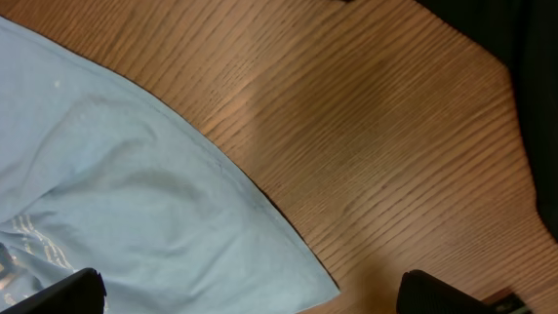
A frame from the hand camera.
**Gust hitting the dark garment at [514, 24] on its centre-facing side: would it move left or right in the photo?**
right

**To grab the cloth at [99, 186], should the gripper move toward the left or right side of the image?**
left

